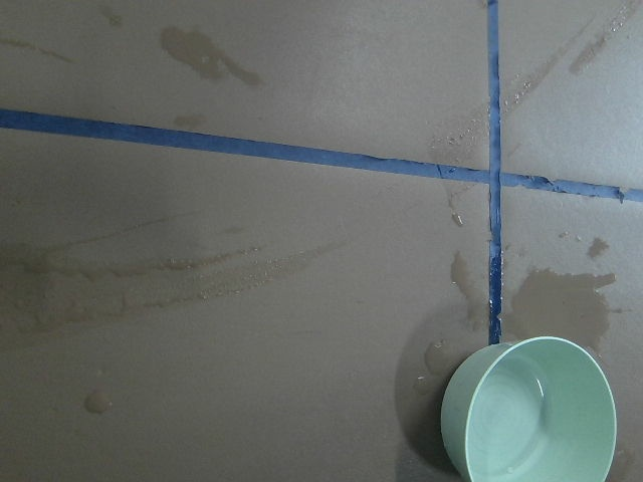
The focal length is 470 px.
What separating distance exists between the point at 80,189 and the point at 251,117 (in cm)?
10.6

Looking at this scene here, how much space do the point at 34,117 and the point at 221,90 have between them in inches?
4.03

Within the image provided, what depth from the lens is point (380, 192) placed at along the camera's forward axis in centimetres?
31.5

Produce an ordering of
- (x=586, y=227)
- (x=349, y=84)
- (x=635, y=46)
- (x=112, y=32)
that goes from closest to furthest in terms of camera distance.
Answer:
(x=112, y=32) < (x=349, y=84) < (x=586, y=227) < (x=635, y=46)

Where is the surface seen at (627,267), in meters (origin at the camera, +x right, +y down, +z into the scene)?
(0.252, 0.020, 0.384)

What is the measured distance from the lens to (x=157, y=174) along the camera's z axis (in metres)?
0.269

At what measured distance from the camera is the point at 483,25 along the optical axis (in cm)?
35.2

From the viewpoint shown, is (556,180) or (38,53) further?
(556,180)

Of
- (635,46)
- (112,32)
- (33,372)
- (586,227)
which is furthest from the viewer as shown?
(635,46)

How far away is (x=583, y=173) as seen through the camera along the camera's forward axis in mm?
375

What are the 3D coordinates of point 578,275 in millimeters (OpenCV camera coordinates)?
(201, 25, 366)

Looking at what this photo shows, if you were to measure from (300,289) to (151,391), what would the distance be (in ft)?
0.338

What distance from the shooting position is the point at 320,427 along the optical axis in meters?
0.291

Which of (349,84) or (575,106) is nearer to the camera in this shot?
(349,84)

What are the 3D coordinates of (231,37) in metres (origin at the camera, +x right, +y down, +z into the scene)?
(-0.056, -0.127, 0.288)

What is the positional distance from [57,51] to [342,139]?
171mm

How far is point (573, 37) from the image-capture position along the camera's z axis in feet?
1.250

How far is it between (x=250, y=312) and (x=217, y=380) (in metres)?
0.043

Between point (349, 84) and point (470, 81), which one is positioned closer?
point (349, 84)

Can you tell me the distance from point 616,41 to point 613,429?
31.5cm

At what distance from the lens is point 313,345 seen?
0.293m

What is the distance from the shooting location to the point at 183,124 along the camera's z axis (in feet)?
0.903

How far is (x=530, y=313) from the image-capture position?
0.349 metres
